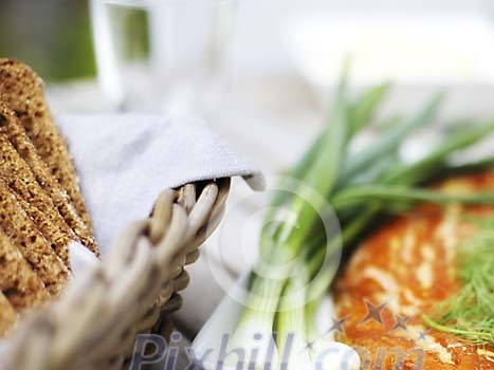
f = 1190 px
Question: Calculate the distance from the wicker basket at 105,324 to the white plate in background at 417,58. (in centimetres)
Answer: 69.4

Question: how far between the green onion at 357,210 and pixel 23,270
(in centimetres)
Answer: 31.1

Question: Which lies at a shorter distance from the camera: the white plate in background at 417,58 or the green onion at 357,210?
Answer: green onion

